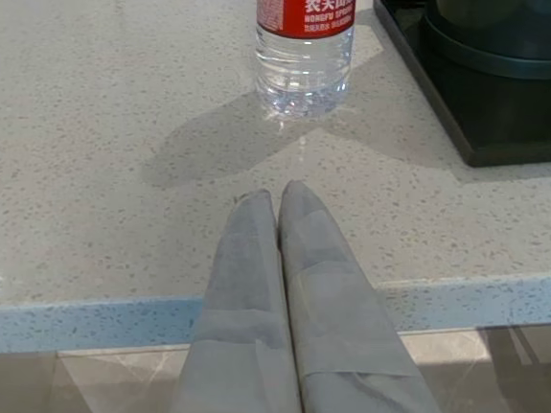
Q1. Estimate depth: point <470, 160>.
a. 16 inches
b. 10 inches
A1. a.

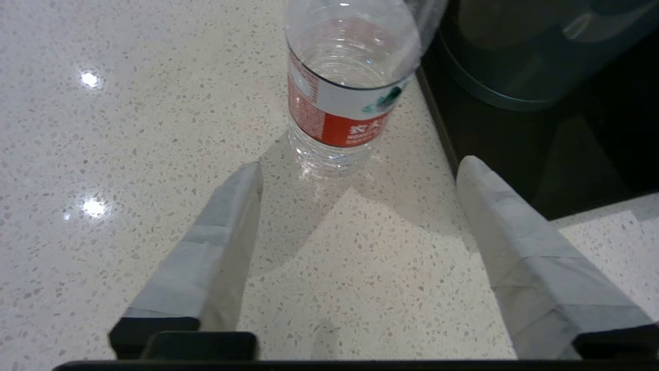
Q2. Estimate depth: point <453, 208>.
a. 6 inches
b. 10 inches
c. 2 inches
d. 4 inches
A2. b.

